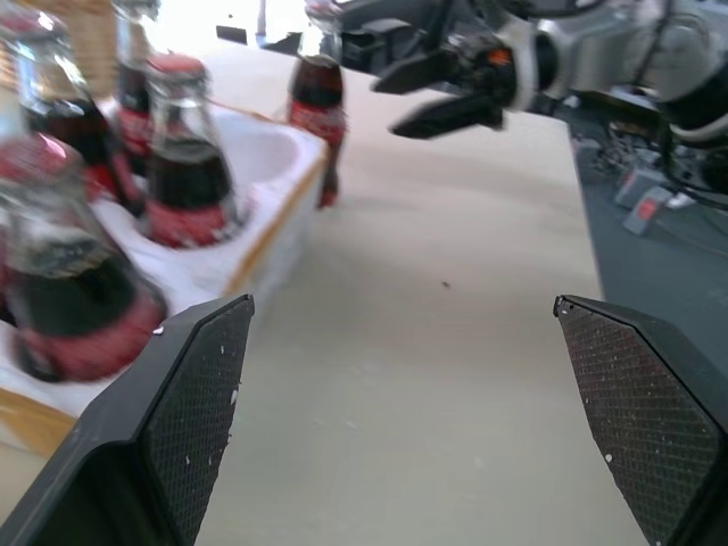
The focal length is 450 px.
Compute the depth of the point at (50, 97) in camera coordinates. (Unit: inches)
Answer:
Maybe 9.4 inches.
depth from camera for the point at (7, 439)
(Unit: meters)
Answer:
Somewhere near 0.233 meters.
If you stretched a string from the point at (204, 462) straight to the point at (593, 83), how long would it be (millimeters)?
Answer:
roughly 395 millimeters
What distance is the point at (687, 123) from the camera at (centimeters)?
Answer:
Approximately 37.7 centimeters.
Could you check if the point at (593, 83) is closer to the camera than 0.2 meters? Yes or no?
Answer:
no
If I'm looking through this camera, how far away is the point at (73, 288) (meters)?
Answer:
Estimated at 0.176 meters.
